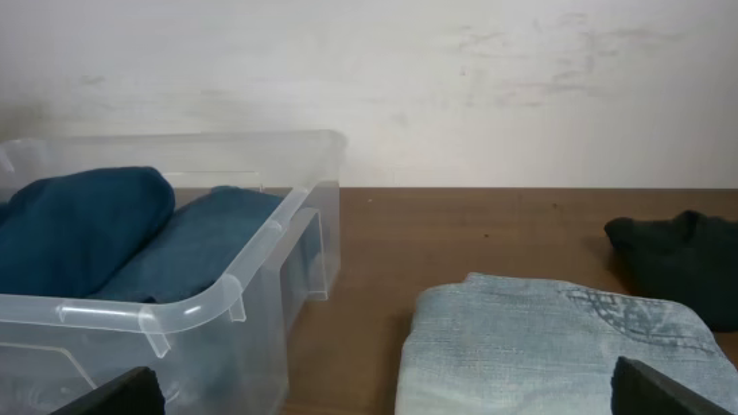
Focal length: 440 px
Distance, please: fingertips to the teal garment at pixel column 45, row 244. Report lengths in cm. Tell me briefly. -> About 36.0 cm.
What's the forward offset of the container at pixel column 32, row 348 from the fingertips along the tool axis, in cm? Tell me briefly. -> About 10.4 cm, forward only.
The grey jeans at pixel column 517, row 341 — how far ahead of the fingertips along the approach axis, in cm? Tell me briefly. -> Something like 14.8 cm.
Compute the lateral displacement of the container from the center of the fingertips. Report lengths in cm. Tell me briefly. -> It comes to 17.4 cm left.
teleop check: sideways distance from claw to the grey jeans, in cm? Tell me briefly. -> Maybe 9.2 cm right.
